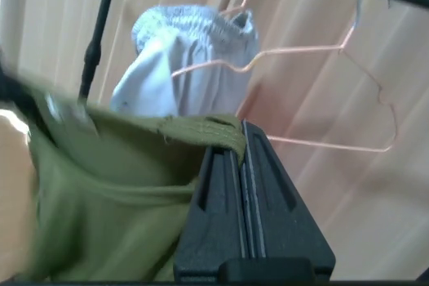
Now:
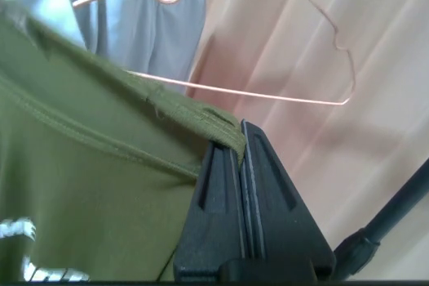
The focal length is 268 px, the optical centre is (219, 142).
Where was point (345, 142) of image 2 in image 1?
[389, 190]
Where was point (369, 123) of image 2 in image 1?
[415, 172]
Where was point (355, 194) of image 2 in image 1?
[401, 244]
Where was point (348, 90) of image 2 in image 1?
[391, 138]
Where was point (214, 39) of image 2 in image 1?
[261, 87]
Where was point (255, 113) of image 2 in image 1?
[295, 157]
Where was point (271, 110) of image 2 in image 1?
[312, 156]
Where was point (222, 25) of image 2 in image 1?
[268, 76]
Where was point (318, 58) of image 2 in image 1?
[360, 108]
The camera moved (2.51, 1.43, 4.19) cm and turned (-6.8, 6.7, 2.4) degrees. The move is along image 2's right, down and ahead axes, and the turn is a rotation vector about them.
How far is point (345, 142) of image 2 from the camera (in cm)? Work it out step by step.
Match in image 1: (389, 190)
Lens distortion: small
Without the rotation = (389, 190) rotated by (6.8, -6.7, -2.4) degrees = (347, 150)
Disparity in y = 150 - 142 = 8 px, too small to triangulate
Depth ~ 47.8 cm
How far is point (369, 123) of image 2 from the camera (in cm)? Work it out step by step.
Match in image 1: (415, 172)
Lens distortion: small
Without the rotation = (415, 172) rotated by (6.8, -6.7, -2.4) degrees = (370, 132)
Disparity in y = 132 - 123 = 9 px, too small to triangulate
Depth ~ 45.5 cm
